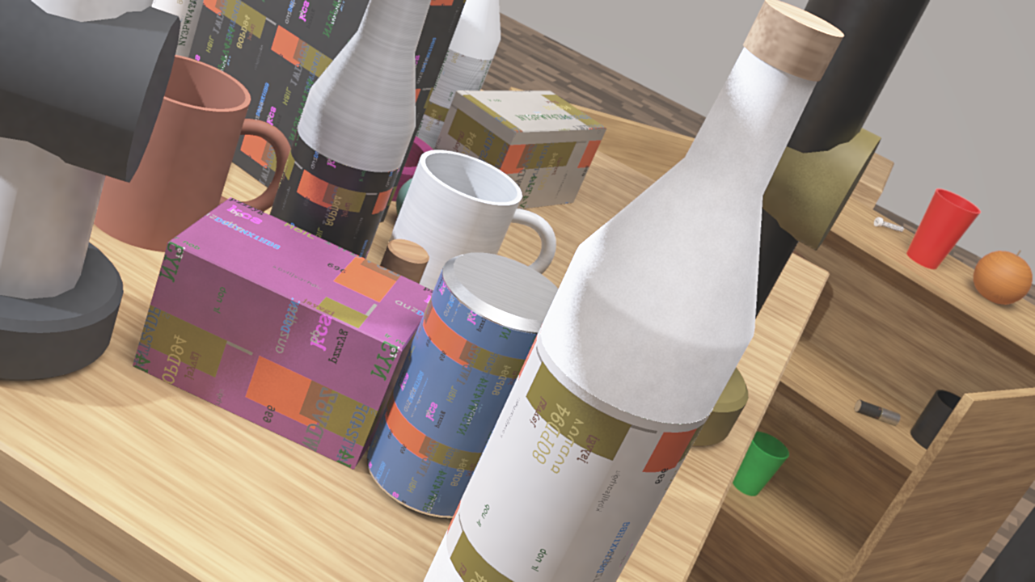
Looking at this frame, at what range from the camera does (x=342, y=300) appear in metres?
0.584

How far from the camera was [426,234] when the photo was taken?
2.517ft

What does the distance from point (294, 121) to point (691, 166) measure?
441 mm

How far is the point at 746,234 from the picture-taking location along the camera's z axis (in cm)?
43.1

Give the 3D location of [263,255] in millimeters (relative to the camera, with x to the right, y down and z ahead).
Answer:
(-128, -18, 593)

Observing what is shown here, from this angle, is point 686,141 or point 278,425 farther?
point 686,141

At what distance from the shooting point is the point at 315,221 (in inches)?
25.31

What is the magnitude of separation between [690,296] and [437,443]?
0.186m

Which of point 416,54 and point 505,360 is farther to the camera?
point 416,54

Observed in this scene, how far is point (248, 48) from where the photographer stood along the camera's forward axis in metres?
0.818

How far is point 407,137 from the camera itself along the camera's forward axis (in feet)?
2.096

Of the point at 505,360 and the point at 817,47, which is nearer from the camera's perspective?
the point at 817,47

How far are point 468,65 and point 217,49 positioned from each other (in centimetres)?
20.9

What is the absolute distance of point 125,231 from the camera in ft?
2.288

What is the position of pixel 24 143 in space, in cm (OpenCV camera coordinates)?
(-21.6, -6.5, 51.7)

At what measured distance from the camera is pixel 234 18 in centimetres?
81.9

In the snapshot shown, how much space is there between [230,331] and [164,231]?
14.8cm

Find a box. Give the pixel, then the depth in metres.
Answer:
[525, 141], 0.924 metres
